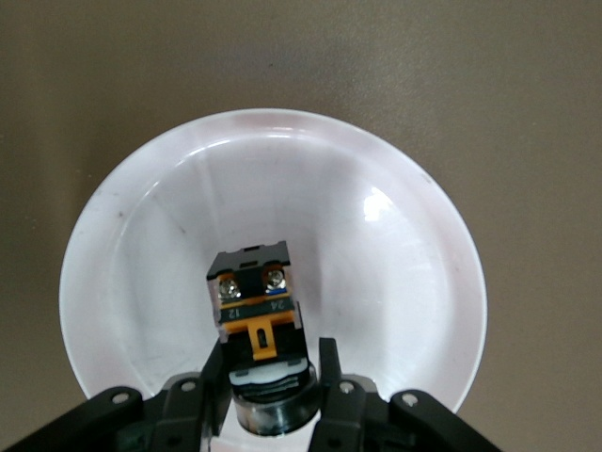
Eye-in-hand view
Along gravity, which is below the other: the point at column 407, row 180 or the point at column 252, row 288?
The point at column 407, row 180.
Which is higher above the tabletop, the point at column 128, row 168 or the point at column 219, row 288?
The point at column 219, row 288.
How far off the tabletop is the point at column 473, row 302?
1.5 cm.
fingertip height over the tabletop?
1.6 cm.
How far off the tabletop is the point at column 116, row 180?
1.7 cm.
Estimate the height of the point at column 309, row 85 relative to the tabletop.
0.0 cm.
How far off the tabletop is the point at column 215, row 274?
4.6 cm.
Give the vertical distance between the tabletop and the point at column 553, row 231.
0.0 cm.
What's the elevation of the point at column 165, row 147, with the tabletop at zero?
1.5 cm.
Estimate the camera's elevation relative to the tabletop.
16.1 cm.
